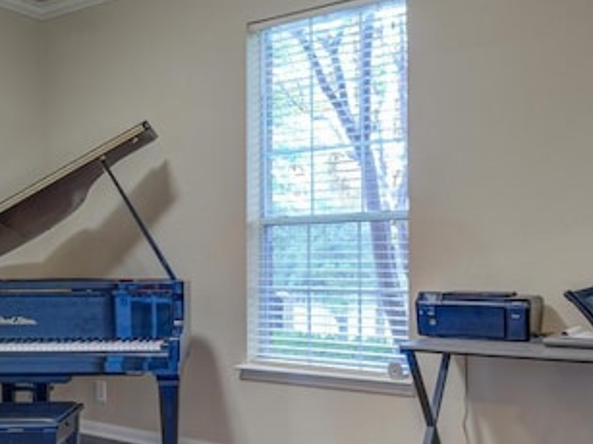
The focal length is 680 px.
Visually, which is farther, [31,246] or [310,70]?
[31,246]

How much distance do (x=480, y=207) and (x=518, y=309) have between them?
583mm

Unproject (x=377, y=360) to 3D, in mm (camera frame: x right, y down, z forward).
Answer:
(392, 672, 3277)

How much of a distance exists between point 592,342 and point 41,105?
3688mm

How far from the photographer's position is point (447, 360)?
2671mm

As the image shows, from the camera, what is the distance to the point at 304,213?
355cm

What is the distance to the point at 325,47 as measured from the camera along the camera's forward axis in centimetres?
352

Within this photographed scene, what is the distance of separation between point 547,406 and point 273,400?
1371 mm

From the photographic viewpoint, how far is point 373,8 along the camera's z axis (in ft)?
11.1

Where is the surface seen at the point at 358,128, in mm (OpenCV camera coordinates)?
(301, -453, 3386)

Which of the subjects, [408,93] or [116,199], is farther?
[116,199]

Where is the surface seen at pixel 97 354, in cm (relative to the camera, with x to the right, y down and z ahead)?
(-85, 57, 288)

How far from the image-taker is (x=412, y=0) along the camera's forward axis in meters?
3.22

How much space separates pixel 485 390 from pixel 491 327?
461 millimetres

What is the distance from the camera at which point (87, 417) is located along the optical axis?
425 centimetres

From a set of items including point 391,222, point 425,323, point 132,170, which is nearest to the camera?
point 425,323

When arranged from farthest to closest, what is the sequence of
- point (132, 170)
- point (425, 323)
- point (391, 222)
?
point (132, 170), point (391, 222), point (425, 323)

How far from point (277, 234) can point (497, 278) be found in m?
1.21

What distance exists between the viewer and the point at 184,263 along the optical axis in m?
3.86

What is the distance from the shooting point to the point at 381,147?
10.9 ft

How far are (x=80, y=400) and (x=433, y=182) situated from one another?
104 inches

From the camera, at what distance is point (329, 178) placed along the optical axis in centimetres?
347

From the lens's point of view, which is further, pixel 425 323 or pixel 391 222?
pixel 391 222
